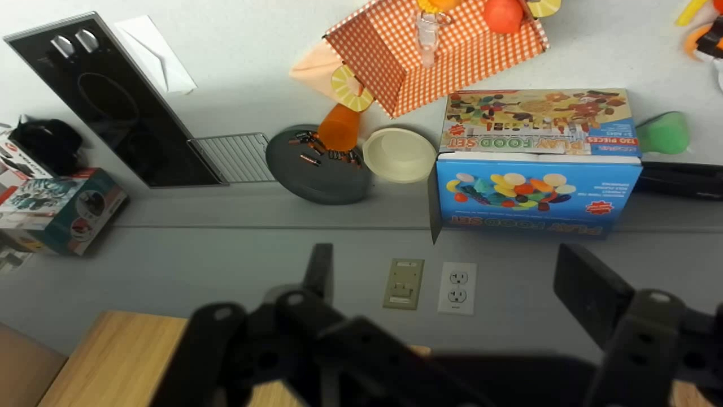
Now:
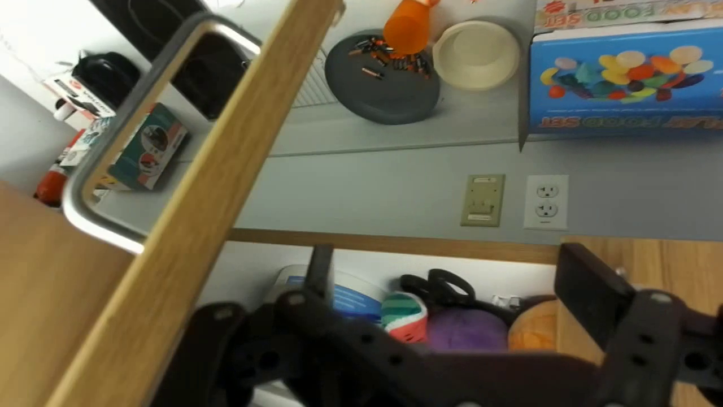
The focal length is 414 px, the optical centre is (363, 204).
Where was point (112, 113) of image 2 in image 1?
[47, 175]
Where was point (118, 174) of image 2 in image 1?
[46, 239]
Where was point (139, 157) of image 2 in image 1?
[72, 223]
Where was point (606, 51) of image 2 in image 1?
[495, 172]
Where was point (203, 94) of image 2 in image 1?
[144, 162]
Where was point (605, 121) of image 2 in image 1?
[502, 223]
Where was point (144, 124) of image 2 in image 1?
[81, 189]
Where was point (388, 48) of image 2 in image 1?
[323, 142]
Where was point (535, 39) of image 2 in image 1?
[440, 157]
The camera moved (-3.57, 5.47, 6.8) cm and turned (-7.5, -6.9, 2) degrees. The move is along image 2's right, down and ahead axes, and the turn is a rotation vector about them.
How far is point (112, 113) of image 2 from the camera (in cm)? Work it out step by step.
In image 1: (47, 175)
Lens distortion: small
With the camera's turn undone = (47, 175) rotated by (7.5, 6.9, -2) degrees = (114, 134)
Shift in y = 134 − 113 = 21 px
Pixels from centre = 134 − 204 = -70 px
Depth = (focal length × move down − pixels from centre × move ahead) ÷ shift = (414 × 5.47 − (-70) × 6.8) ÷ 21 = (2264.58 − (-476)) ÷ 21 = 2740.58 ÷ 21 = 130.5 cm
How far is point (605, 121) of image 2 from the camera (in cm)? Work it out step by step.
In image 1: (502, 223)
Lens distortion: small
With the camera's turn undone = (502, 223) rotated by (7.5, 6.9, -2) degrees = (560, 162)
Shift in x = 560 − 605 = -45 px
Pixels from centre = 560 − 363 = 197 px
Depth = (focal length × move right − pixels from centre × move ahead) ÷ shift = (414 × (-3.57) − 197 × 6.8) ÷ (-45) = (-1477.98 − 1339.6) ÷ (-45) = -2817.58 ÷ (-45) = 62.6 cm
